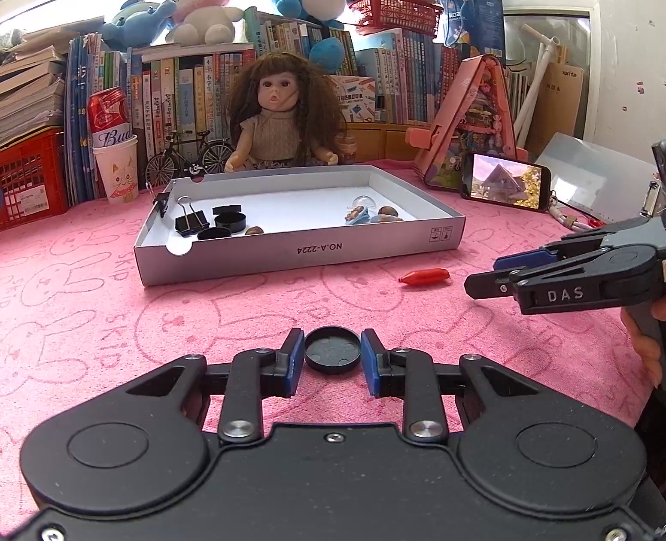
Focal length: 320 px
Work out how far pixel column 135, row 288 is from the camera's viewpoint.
227 mm
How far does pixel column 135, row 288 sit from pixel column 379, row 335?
195 mm
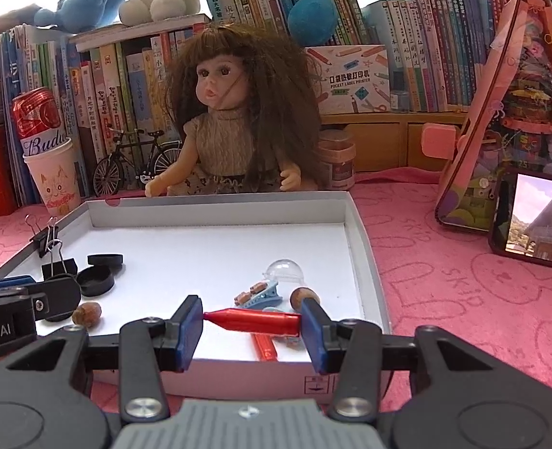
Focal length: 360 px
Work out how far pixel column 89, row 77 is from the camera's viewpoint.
461 mm
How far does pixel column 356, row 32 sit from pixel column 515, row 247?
391 mm
